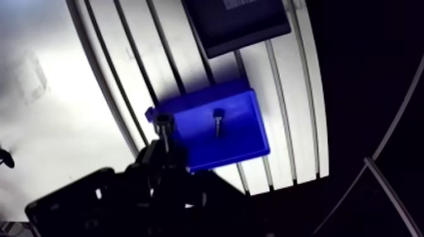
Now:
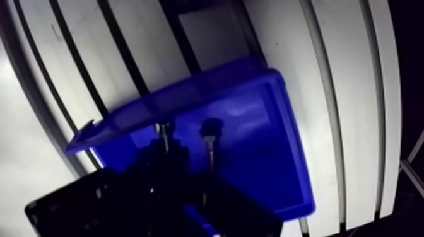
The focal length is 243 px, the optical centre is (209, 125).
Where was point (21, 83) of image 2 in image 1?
[97, 81]
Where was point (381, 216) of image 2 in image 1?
[321, 176]
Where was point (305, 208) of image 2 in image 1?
[265, 151]
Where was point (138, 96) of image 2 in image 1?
[179, 93]
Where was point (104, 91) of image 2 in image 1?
[158, 91]
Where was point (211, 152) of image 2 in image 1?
[218, 126]
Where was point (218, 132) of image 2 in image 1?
[222, 115]
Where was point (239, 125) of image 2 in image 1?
[233, 113]
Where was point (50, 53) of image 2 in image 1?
[122, 65]
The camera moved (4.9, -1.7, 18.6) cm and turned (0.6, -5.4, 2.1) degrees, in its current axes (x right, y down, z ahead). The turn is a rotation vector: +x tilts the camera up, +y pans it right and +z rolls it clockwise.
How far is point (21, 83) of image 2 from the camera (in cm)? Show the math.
In image 1: (97, 81)
Lens distortion: too large to triangulate
Depth ≈ 20.1 cm
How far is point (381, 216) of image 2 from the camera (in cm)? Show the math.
In image 1: (321, 176)
Lens distortion: too large to triangulate
Depth ≈ 23.9 cm
